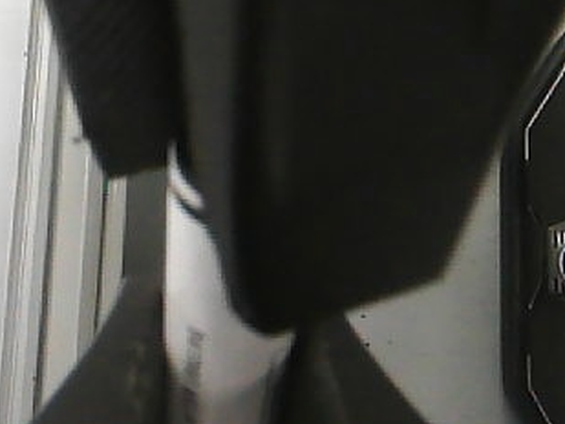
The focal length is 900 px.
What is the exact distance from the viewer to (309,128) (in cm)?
6.4

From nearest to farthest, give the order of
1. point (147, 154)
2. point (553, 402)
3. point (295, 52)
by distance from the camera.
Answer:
point (295, 52) < point (147, 154) < point (553, 402)

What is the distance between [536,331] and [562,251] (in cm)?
9.4

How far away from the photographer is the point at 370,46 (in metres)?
0.060

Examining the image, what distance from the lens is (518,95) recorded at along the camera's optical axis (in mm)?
67

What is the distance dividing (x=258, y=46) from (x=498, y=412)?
3.581 ft

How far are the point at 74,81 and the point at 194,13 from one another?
0.059 feet

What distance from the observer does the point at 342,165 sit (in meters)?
0.067

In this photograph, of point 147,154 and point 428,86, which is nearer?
point 428,86

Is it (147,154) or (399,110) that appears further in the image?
(147,154)

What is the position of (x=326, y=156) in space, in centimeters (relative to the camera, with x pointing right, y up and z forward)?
(0.3, 0.4, 6.6)

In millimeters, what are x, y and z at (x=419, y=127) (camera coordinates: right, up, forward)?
(10, 6, 66)

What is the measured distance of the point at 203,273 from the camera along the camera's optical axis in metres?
0.090

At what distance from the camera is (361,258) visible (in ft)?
0.242

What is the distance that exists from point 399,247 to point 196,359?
3.3cm

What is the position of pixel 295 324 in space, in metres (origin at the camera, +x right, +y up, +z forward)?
(0.001, -0.009, 0.079)

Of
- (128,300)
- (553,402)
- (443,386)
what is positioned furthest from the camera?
(443,386)

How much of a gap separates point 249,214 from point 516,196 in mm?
1018

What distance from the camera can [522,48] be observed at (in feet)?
0.209

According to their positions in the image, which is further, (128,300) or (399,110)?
(128,300)

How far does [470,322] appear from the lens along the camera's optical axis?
110.4 centimetres

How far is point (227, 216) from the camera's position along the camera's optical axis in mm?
71
